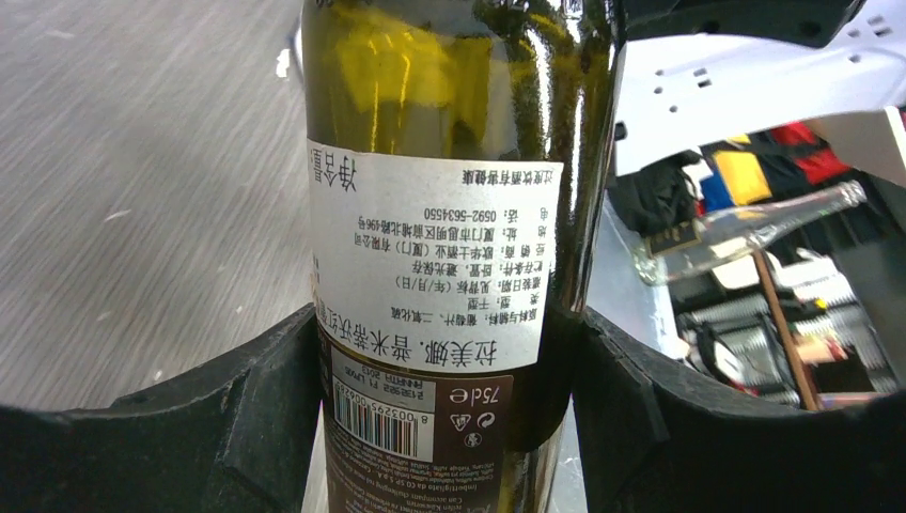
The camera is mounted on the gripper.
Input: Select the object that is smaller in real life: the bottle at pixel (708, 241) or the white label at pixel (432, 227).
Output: the white label
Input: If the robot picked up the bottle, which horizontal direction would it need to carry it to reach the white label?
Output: left
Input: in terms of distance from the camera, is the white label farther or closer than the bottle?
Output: closer
